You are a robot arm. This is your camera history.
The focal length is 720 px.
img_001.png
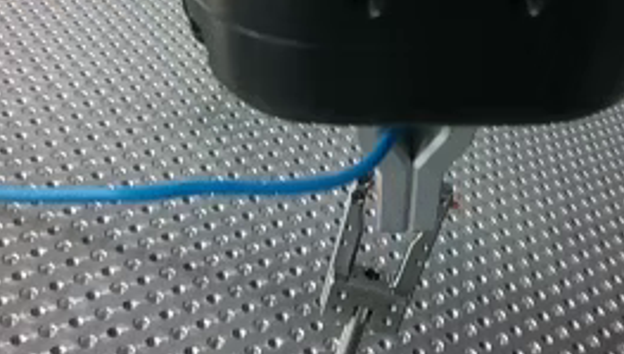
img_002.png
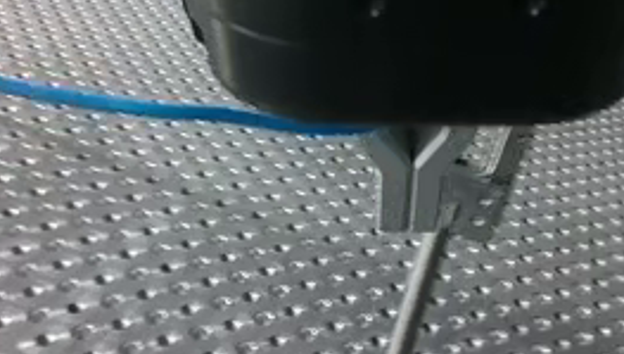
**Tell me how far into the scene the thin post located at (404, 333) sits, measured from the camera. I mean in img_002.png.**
23.9 cm or so.

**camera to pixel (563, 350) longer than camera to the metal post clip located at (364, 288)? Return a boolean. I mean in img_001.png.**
True

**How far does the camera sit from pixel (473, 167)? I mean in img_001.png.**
Close to 59.0 cm.

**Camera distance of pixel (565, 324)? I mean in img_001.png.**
Looks like 45.5 cm.

